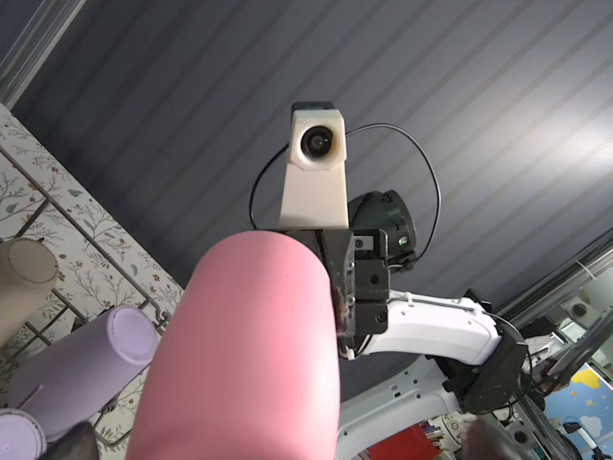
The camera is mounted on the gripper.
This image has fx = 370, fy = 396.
**Question:** Suppose someone insists the pink plastic tumbler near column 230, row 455 is not closer to the camera than the beige cup. Are they wrong or right?
**Answer:** Wrong.

**Question:** From this camera angle, which side of the pink plastic tumbler should you search to find the beige cup: right or left?
**Answer:** Left.

**Question:** Which direction, right or left, do you sweep the beige cup to get it farther from the gripper, as the camera sees it?
**Answer:** Left.

**Question:** If a sonar at the camera pinged, whose echo would come back first, the pink plastic tumbler or the beige cup?
**Answer:** The pink plastic tumbler.

